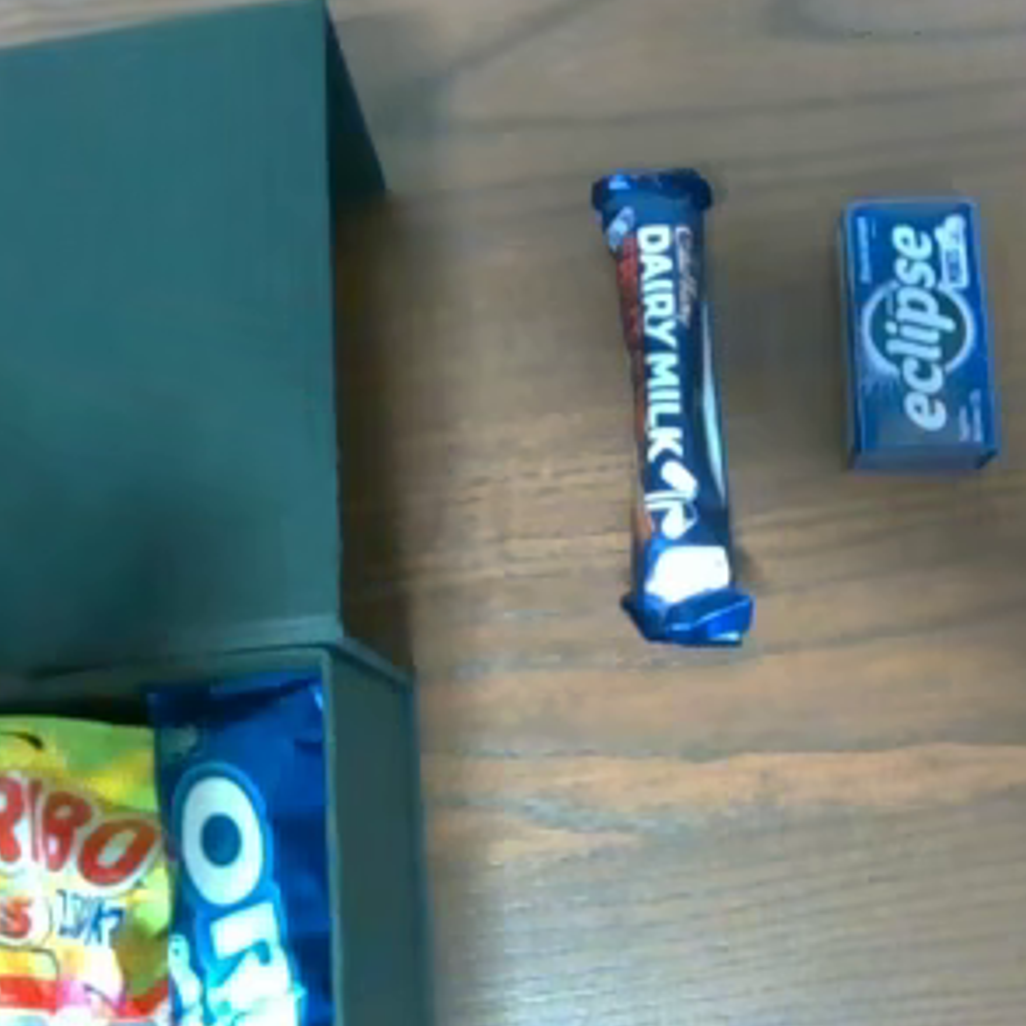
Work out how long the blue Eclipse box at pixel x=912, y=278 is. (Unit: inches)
About 3.1in.
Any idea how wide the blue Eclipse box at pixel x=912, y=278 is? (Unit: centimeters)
About 3.8cm.
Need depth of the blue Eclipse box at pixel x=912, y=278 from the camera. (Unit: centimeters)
About 32.5cm.
